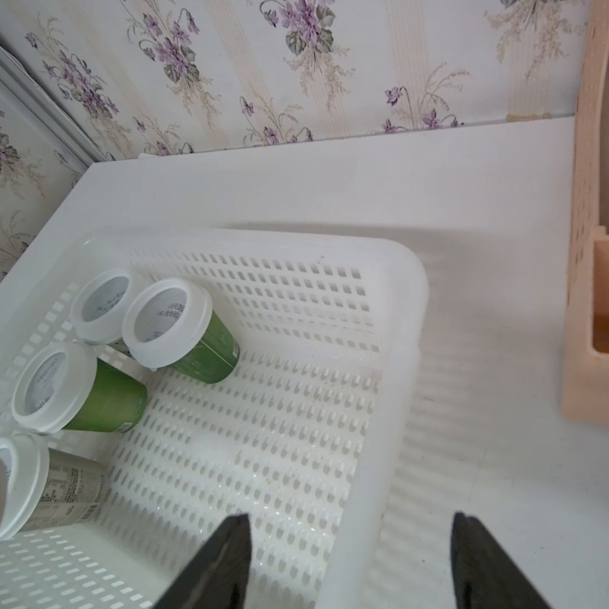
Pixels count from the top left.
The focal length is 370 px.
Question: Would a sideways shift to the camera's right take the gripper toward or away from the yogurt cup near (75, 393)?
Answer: away from

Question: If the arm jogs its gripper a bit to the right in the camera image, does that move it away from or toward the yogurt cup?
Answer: away from

